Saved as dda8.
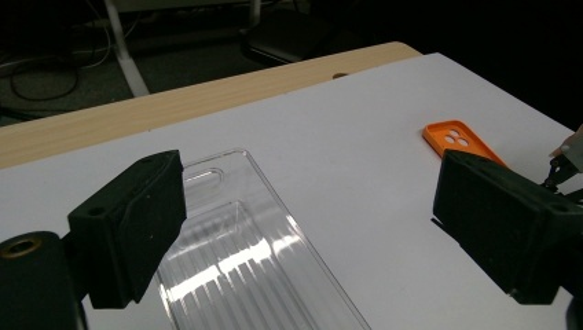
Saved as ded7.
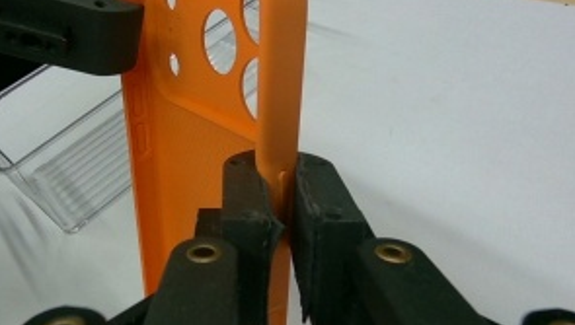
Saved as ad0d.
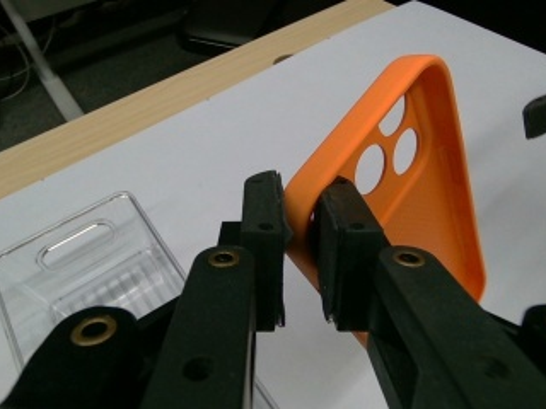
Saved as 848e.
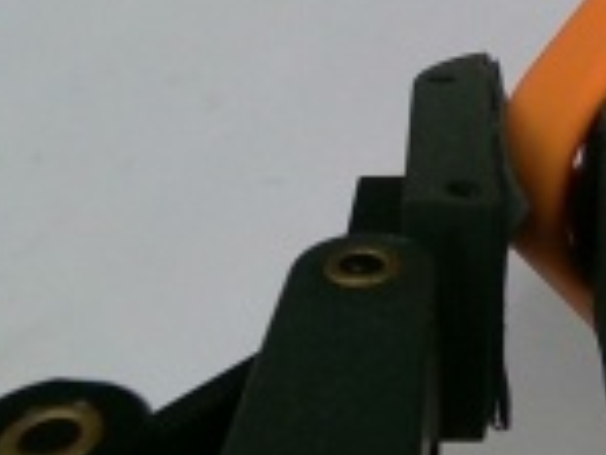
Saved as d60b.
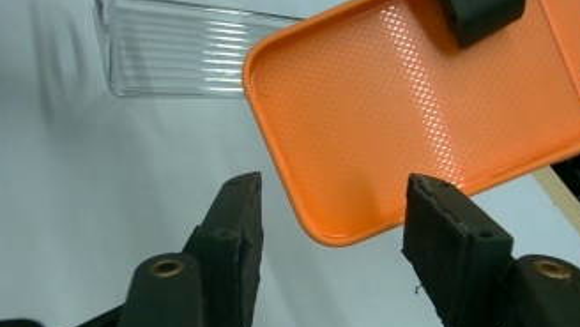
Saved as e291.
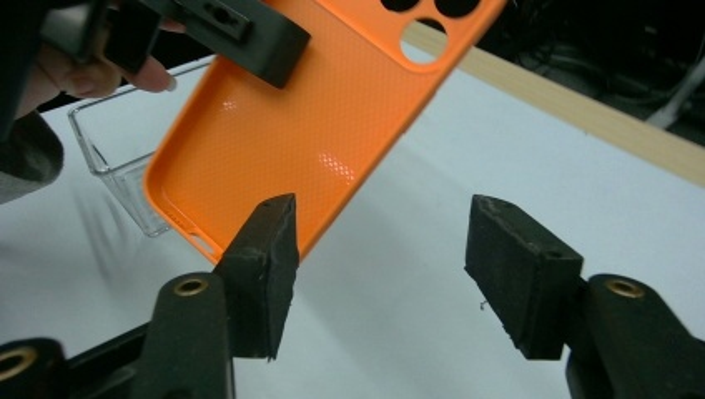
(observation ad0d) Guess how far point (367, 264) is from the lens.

8.0 cm

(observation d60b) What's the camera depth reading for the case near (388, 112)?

13.1 cm

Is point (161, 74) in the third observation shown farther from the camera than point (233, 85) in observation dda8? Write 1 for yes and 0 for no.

1

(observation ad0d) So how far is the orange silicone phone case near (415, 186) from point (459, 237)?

5.7 cm

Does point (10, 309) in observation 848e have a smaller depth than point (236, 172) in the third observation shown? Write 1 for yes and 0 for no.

1

